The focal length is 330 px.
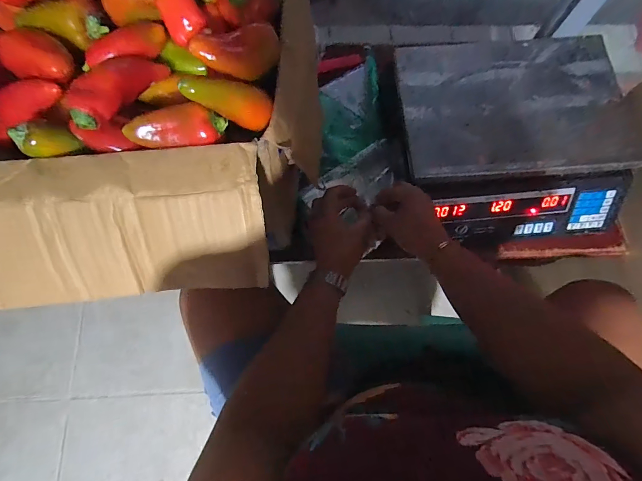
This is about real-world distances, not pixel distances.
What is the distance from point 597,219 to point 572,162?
12.4 centimetres

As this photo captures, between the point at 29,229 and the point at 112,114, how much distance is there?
0.109 metres

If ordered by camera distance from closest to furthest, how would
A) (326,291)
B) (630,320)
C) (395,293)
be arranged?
(326,291) → (630,320) → (395,293)

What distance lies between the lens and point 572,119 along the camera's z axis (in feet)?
1.570

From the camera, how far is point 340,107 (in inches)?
23.21

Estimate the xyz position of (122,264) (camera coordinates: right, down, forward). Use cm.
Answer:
(-16.6, 2.0, 27.3)

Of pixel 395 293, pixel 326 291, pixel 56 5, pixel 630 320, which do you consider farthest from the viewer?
pixel 395 293

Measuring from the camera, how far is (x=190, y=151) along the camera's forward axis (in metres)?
0.254

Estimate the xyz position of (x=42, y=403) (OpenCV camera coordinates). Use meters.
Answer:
(-0.737, 0.432, 0.867)

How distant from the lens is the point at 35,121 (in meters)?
0.250

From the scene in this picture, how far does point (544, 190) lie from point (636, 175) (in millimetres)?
194

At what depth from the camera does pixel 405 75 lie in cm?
51.3

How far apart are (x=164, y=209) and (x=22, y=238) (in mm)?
112

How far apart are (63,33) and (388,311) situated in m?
0.874

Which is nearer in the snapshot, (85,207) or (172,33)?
(85,207)

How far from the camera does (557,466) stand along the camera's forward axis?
0.601ft

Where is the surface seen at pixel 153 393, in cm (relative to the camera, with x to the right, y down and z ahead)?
(-46.5, 42.4, 91.2)

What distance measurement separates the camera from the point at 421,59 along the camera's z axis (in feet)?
1.725

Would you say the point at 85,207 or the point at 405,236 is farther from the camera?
the point at 405,236

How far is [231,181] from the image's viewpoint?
25.4cm

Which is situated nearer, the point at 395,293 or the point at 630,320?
the point at 630,320

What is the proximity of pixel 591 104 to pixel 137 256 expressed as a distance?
0.620 m

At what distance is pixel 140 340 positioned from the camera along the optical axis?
936 mm
